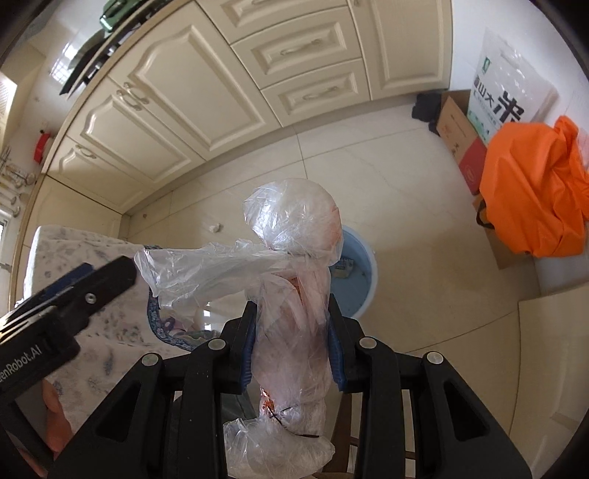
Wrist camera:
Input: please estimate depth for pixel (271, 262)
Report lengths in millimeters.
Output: 98 mm
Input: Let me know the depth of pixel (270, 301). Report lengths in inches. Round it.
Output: 4 in
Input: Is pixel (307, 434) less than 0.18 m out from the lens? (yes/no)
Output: yes
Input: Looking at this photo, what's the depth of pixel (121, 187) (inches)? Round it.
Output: 40 in
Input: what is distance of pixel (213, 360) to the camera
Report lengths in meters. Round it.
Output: 0.06 m
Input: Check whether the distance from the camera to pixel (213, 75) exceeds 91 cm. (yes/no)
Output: no
